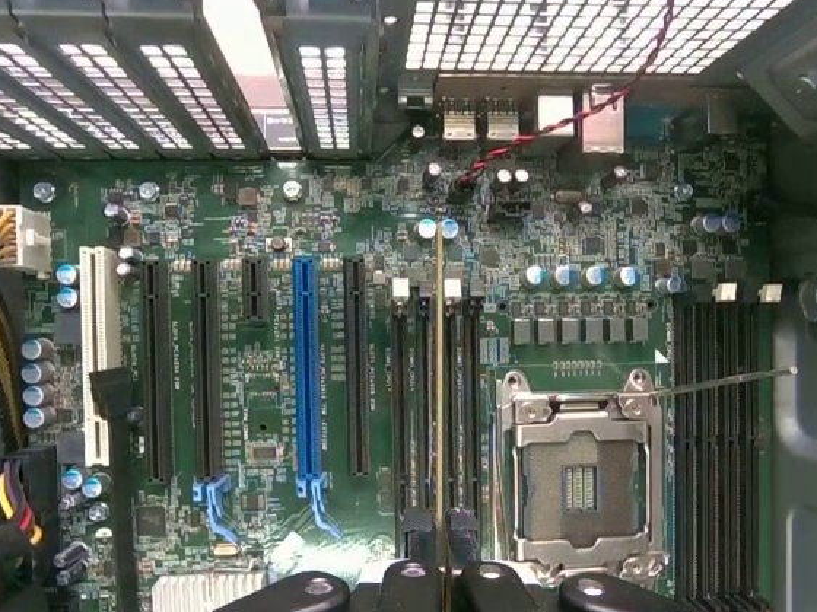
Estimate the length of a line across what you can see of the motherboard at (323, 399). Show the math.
Real size ≈ 29.2 cm
Endpoints: (26, 417), (722, 376)
Size in pixels = √((722 − 26)² + (417 − 376)²) = 697 px
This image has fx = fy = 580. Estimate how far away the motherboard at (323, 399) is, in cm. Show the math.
Distance from the camera = focal length × real size / size in pixels = 580 × 29.2 / 697 = 24.3 cm
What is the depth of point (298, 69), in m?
0.159
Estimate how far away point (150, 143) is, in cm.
21.9
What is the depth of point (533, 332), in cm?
24.7
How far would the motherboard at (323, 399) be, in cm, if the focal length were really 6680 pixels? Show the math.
Distance from the camera = focal length × real size / size in pixels = 6680 × 29.2 / 697 = 279.9 cm
